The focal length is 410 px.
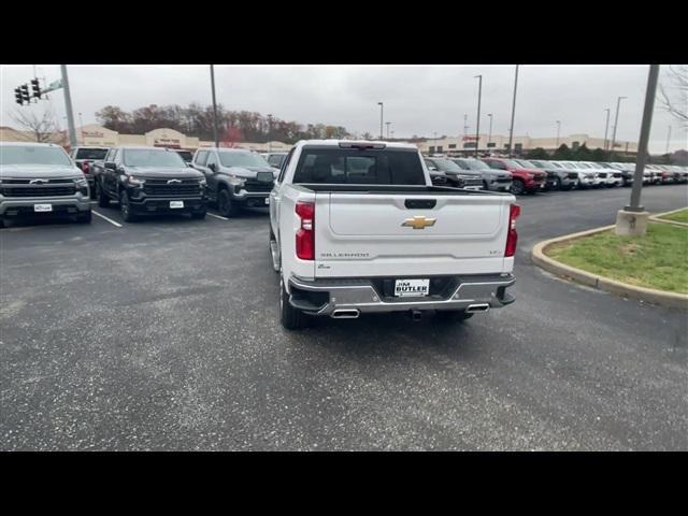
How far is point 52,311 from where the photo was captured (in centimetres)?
461

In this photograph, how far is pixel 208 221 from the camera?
11031 millimetres

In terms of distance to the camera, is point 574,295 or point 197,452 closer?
point 197,452

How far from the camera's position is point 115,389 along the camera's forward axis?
10.1 feet

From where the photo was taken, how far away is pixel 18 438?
2512 mm

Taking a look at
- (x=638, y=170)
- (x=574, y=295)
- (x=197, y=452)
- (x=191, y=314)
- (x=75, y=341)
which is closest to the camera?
(x=197, y=452)

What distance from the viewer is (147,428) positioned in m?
2.63

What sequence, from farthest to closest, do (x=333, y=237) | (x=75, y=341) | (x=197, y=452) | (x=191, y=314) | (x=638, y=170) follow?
1. (x=638, y=170)
2. (x=191, y=314)
3. (x=75, y=341)
4. (x=333, y=237)
5. (x=197, y=452)

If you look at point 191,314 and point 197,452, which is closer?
point 197,452

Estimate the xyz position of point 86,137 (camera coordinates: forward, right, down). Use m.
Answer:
(64.44, -40.82, -19.18)

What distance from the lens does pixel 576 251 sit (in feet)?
24.1

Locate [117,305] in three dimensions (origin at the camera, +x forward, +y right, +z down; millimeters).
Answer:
(4816, -2682, 567)

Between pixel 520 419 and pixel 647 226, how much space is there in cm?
893

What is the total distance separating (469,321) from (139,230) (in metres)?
8.17

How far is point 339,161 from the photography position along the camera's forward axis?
16.8 ft

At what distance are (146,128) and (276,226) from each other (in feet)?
285

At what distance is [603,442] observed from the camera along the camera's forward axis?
2.60 meters

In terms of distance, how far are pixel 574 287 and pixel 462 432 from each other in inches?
162

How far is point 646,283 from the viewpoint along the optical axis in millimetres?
5590

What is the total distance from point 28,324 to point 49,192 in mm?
6307

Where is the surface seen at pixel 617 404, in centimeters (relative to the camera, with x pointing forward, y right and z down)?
(300, 202, 108)

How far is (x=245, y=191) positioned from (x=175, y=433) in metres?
9.39
